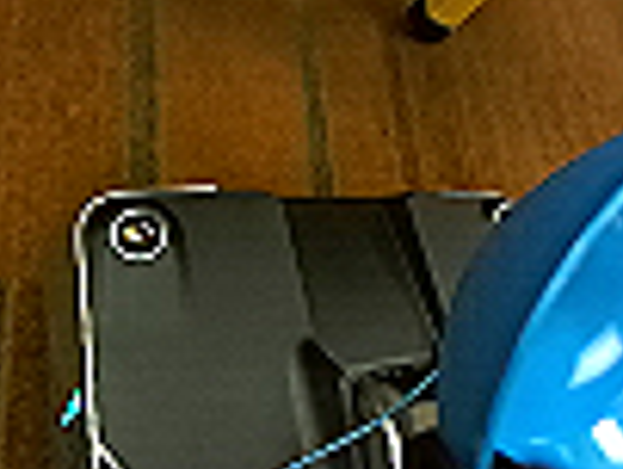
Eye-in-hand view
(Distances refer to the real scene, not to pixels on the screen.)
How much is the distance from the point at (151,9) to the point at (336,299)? About 656 mm.
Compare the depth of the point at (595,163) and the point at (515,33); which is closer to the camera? The point at (595,163).
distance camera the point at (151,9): About 976 mm.
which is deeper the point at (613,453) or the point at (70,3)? The point at (70,3).
